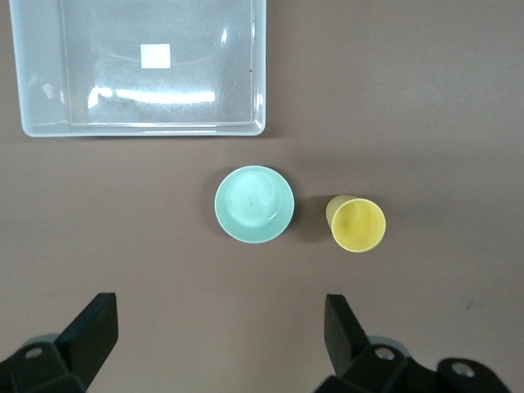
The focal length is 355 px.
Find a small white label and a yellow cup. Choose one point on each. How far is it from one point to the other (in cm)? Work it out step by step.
Small white label: pixel (156, 55), depth ≈ 53.9 cm
Yellow cup: pixel (358, 223), depth ≈ 53.8 cm
Gap in the image plane ≈ 40.1 cm
Depth gap = 53.9 - 53.8 = 0.1 cm
Straight-line distance = √(gap in the image plane² + depth gap²) = √(40.1² + 0.1²) = 40.1 cm
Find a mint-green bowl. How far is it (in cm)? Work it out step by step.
Position in the image: (254, 203)
Edge pixels: (215, 204), (294, 204)
Size in pixels = 294 - 215 = 79 px
Physical size ≈ 12.3 cm
Depth = focal length × physical size / size in pixels = 355 × 12.3 / 79 = 55.3 cm
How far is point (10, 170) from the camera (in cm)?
56.8
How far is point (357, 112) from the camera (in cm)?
55.0
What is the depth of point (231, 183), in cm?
56.7
